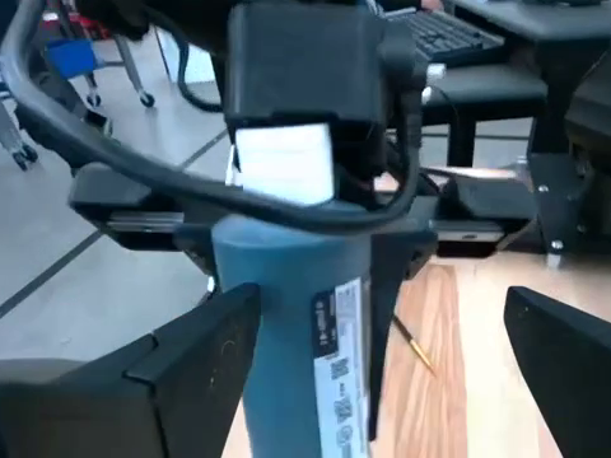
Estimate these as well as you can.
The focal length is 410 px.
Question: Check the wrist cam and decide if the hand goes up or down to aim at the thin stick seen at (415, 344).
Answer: down

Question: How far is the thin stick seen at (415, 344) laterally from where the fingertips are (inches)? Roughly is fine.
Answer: 2 to the right

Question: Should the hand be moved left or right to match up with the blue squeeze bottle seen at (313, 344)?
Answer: left

